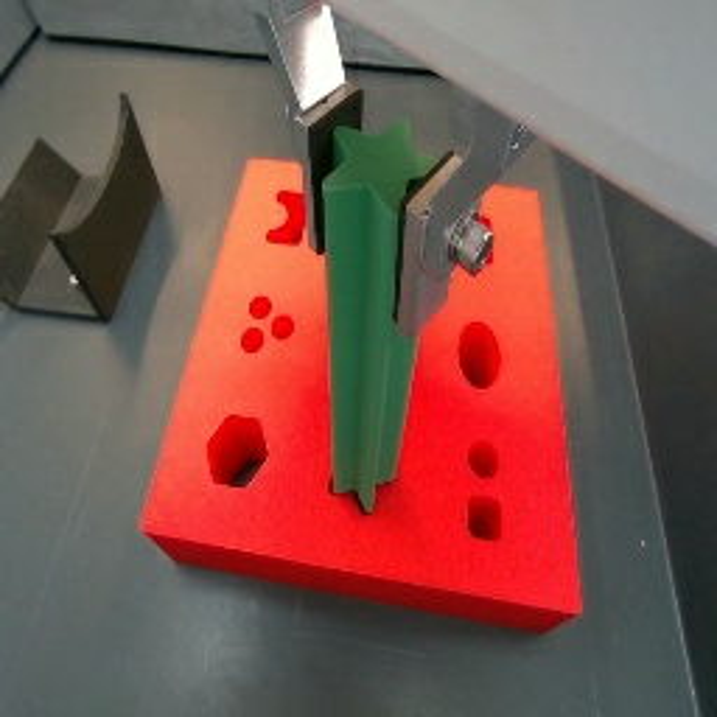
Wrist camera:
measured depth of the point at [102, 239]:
32.9cm
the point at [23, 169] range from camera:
36.6cm
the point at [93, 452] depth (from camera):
30.0cm
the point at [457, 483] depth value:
23.9cm
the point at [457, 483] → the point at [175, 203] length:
31.4cm
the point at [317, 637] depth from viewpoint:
25.3cm
